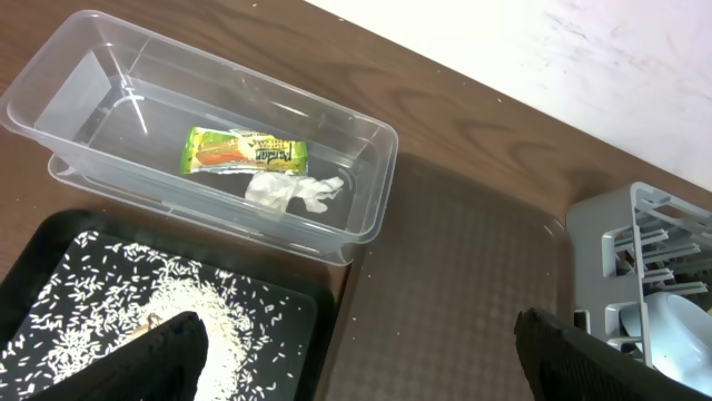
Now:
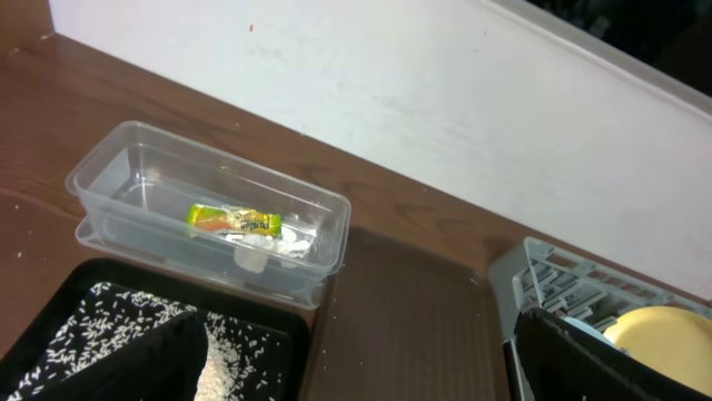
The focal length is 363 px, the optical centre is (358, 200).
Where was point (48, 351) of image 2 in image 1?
[31, 316]
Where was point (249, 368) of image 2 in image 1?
[264, 338]
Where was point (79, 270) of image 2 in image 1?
[53, 221]
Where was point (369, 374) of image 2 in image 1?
[407, 347]
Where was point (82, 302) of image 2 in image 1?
[66, 256]
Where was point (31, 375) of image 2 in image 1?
[15, 344]
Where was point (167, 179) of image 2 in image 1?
[161, 90]
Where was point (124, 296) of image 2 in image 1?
[114, 249]
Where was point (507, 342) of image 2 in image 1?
[581, 312]
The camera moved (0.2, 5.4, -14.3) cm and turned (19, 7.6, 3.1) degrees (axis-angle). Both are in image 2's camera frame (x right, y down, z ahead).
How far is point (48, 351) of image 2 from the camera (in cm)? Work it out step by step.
Same point in image 1: (31, 316)
Lens distortion: small
Without the rotation = (31, 316) rotated by (-19, -7.6, -3.1) degrees = (-148, 537)
Disparity in x = -148 − 48 = -196 px
Pixels from centre = -148 − 358 = -506 px
Depth = (focal length × move right − pixels from centre × move ahead) ÷ disparity = (363 × 0.2 − (-506) × (-14.3)) ÷ (-196) = (72.6 − 7235.8) ÷ (-196) = -7163.2 ÷ (-196) = 36.5 cm
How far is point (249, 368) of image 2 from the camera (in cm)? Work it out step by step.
Same point in image 1: (264, 338)
Lens distortion: small
Without the rotation = (264, 338) rotated by (-19, -7.6, -3.1) degrees = (195, 524)
Disparity in y = 524 − 368 = 156 px
Pixels from centre = 524 − 200 = 324 px
Depth = (focal length × move down − pixels from centre × move ahead) ÷ disparity = (363 × 5.4 − 324 × (-14.3)) ÷ 156 = (1960.2 − (-4633.2)) ÷ 156 = 6593.4 ÷ 156 = 42.3 cm
